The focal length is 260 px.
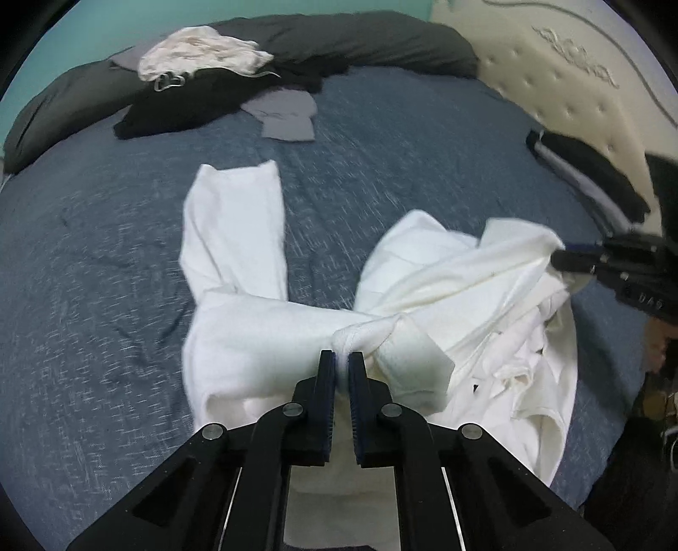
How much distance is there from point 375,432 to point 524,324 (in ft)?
0.567

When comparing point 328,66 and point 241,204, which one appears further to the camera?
point 328,66

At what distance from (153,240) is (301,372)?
210mm

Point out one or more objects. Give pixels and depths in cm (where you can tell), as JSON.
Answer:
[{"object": "blue bedspread", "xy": [106, 276]}, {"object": "crumpled white long-sleeved shirt", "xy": [445, 288], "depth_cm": 16.0}, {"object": "padded headboard", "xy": [564, 85]}, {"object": "dark garment", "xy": [593, 174]}]

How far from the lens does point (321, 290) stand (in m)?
0.207

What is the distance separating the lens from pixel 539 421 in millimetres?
158

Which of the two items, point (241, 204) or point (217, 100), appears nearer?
point (241, 204)

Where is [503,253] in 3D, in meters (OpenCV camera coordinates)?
(0.111, -0.024, 0.153)

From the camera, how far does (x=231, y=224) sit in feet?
0.703

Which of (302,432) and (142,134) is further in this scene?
(142,134)

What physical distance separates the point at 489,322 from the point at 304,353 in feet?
0.377

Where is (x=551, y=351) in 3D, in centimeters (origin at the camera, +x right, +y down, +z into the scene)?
(20.2, 5.9, 18.5)

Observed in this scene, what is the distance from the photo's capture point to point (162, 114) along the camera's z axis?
0.293 metres

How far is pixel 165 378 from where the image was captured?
15.9 cm

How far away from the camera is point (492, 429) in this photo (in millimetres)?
157

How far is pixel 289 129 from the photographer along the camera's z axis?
1.053 ft

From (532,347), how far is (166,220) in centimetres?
38.4

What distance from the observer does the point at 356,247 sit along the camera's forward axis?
233mm
